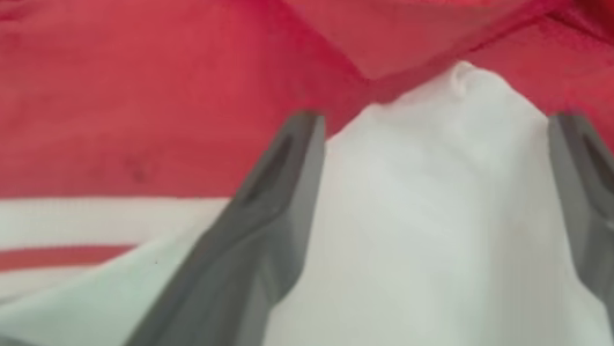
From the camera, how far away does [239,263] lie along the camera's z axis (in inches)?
3.17

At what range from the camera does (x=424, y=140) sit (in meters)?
0.119

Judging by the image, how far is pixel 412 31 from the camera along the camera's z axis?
0.106 meters

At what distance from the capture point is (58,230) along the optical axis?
0.117 metres

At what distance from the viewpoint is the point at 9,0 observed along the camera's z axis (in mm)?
142

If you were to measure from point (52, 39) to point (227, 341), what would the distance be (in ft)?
0.312

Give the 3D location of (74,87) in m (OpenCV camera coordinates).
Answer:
(-0.050, -0.019, 0.132)

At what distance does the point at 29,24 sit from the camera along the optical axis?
5.46 inches

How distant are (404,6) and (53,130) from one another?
0.077m

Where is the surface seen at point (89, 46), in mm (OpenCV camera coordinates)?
(-49, -30, 137)

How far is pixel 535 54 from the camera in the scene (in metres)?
0.141

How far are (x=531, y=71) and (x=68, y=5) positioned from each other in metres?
0.116

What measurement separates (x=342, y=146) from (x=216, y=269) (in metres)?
0.050

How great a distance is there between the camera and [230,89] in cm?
13.4

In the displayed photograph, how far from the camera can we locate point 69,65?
0.134m

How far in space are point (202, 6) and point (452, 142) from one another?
7.2 cm

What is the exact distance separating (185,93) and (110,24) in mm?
27

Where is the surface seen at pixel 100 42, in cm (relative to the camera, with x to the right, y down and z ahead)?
(-4.7, -3.1, 13.7)
